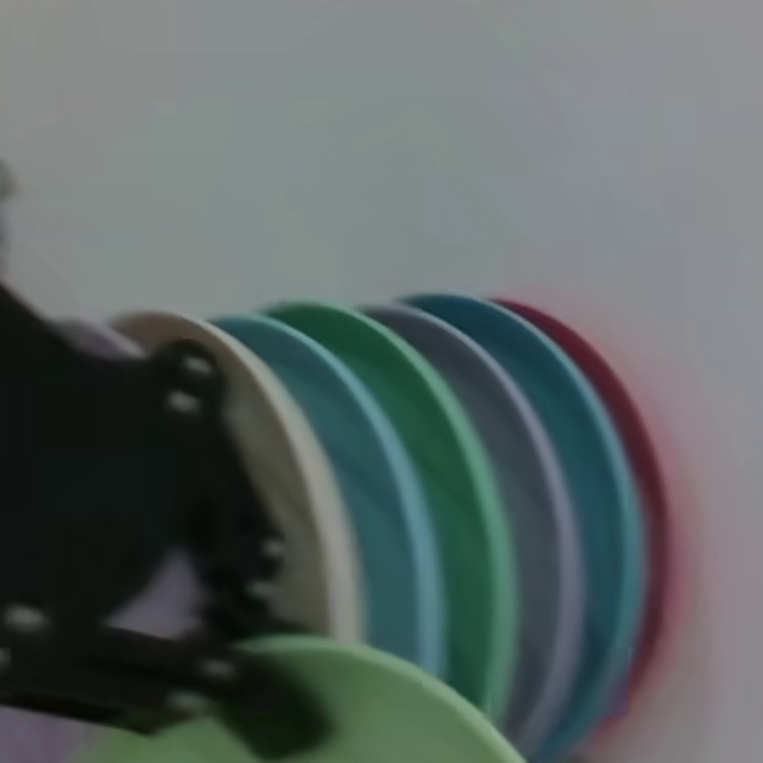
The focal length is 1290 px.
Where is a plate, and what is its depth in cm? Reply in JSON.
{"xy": [382, 494], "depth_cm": 42.3}
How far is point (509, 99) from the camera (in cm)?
56.8
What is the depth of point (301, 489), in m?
0.391
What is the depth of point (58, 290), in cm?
87.5
